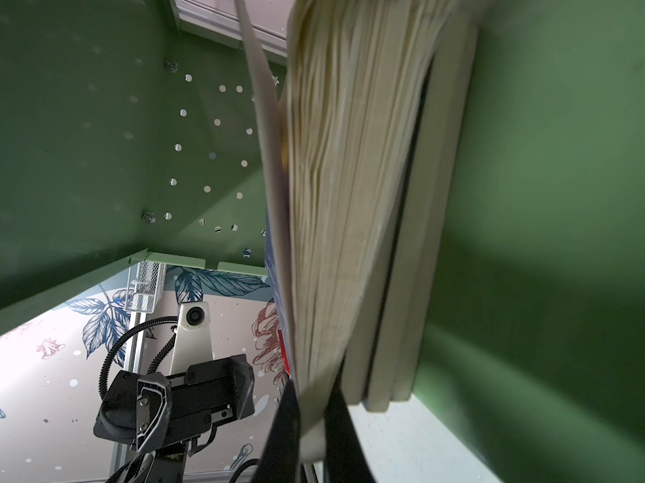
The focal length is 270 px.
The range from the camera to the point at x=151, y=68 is 23 cm.
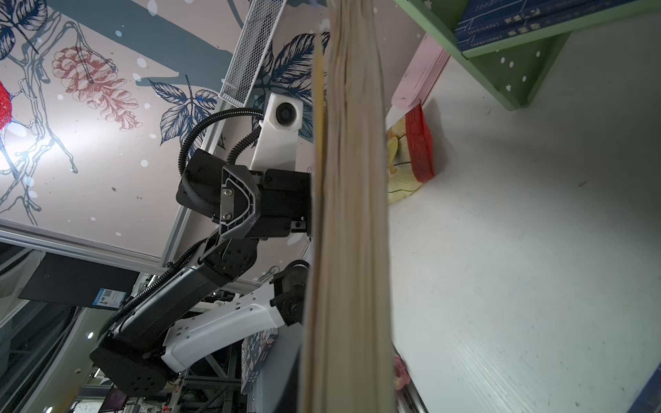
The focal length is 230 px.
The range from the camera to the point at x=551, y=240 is 23 cm.
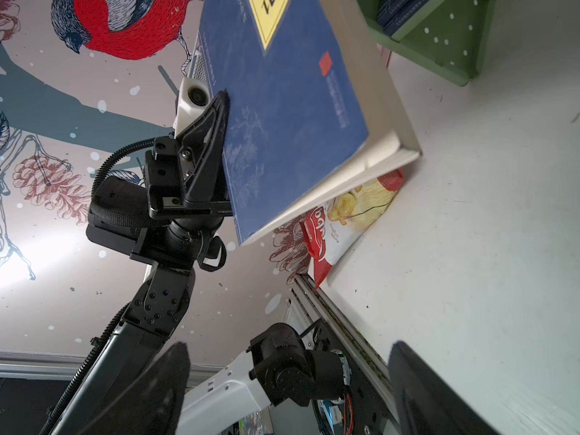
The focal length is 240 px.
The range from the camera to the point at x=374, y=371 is 35 cm.
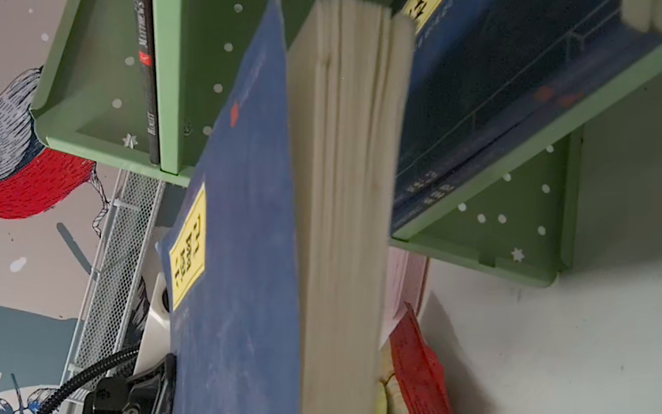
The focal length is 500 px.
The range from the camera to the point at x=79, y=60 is 31 cm.
